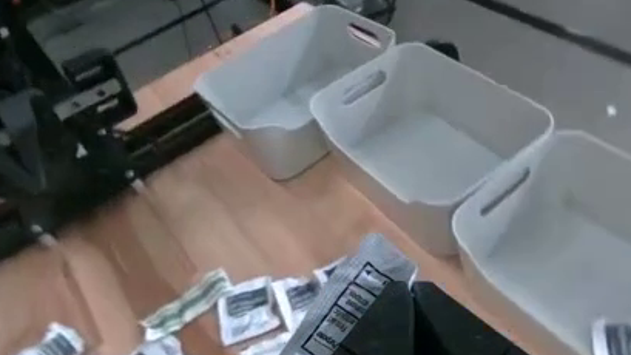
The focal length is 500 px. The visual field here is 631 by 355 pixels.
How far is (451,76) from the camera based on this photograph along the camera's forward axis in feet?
1.583

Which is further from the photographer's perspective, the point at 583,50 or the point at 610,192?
the point at 583,50

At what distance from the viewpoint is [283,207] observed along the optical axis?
510mm

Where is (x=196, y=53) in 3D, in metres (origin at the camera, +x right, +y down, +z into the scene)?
(-0.577, -0.609, 2.593)

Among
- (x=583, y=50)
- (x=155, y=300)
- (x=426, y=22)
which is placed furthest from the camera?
(x=426, y=22)

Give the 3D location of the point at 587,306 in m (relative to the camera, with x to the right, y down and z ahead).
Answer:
(0.205, 0.097, 0.350)

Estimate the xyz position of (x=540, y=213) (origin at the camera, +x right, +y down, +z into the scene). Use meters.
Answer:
(0.193, 0.031, 0.408)

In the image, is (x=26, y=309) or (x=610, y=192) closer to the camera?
(x=610, y=192)

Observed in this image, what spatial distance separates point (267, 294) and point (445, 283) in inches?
6.06

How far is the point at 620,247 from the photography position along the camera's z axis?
1.225ft

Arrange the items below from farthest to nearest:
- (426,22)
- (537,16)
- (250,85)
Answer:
(426,22) > (537,16) > (250,85)

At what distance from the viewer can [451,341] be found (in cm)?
7.2

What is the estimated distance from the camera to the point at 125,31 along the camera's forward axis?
9.712 ft

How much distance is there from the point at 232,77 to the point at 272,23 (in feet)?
0.775

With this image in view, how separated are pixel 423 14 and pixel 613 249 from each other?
215.4 centimetres

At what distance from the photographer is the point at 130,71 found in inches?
103.45

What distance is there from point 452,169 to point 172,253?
0.290 m

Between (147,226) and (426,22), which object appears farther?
(426,22)

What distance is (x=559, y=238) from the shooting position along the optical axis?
395 mm

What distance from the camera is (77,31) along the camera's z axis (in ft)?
10.152

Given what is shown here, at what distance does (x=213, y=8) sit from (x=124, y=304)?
266.5 centimetres

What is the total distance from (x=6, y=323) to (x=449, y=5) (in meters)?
2.277

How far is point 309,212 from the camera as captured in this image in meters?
0.496
